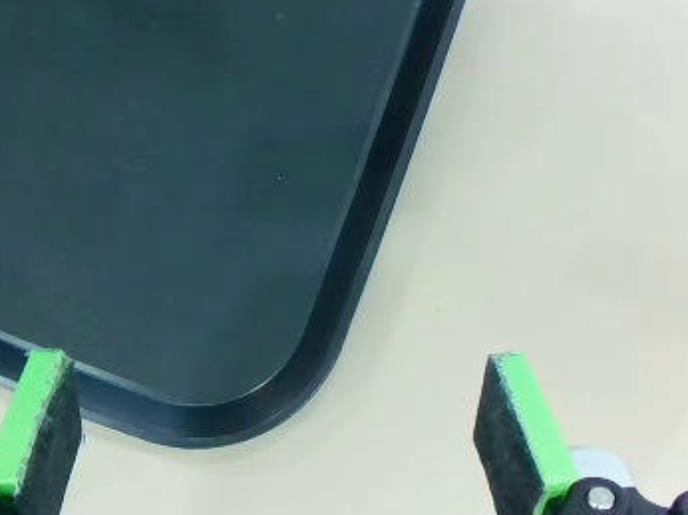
> Range to point (583, 394)?
12.6 inches
> From where this photo was taken, how far away is point (187, 54)?
10.6 inches
> Find the distance between point (573, 44) and the camera.
11.8 inches
